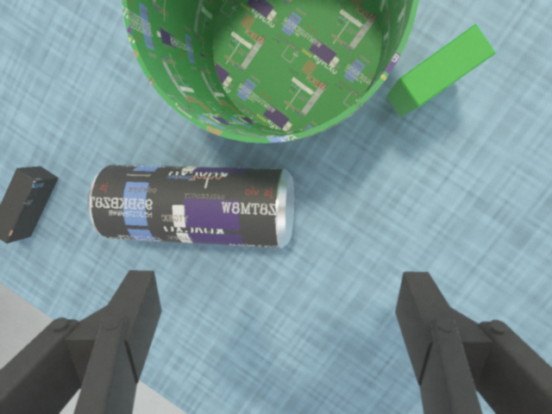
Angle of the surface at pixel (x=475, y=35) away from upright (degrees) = 89
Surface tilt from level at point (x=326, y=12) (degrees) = 0
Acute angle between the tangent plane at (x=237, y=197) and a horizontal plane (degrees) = 22
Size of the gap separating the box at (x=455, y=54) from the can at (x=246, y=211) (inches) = 3.2
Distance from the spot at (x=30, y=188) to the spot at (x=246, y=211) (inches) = 6.8
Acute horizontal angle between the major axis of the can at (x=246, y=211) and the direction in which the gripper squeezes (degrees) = 1
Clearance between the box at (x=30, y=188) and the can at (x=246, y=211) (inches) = 2.2
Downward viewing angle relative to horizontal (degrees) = 77
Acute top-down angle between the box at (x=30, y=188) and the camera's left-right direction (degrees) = 59
